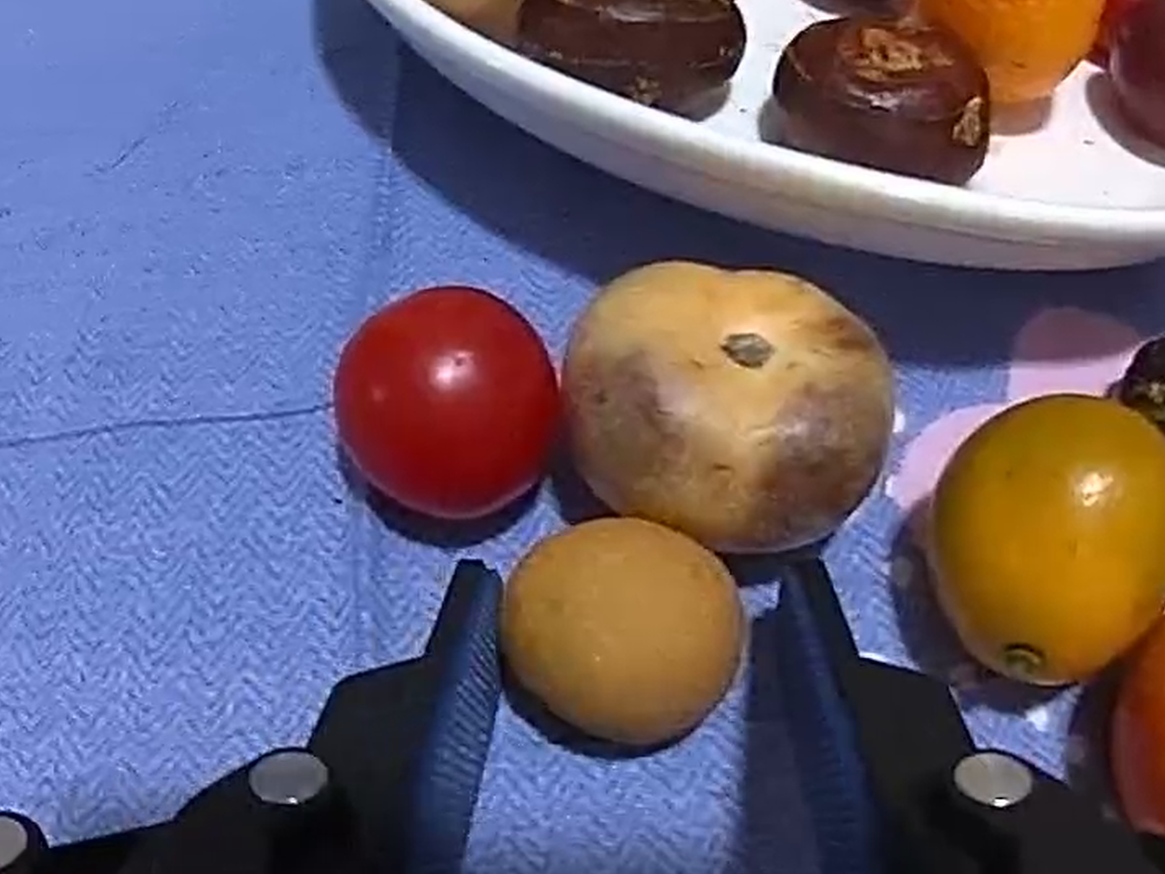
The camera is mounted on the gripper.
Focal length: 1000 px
Input: On the screen, to get to the small tan round fruit near (619,621), which vertical direction does the red tomato near (449,393) need to take?
Output: Down
Input: Is the red tomato near (449,393) too wide for the jaws at an opening of 0.057m? Yes or no?
Output: No
Input: Does the small tan round fruit near (619,621) span more than 0.05m in width? Yes or no?
Output: No
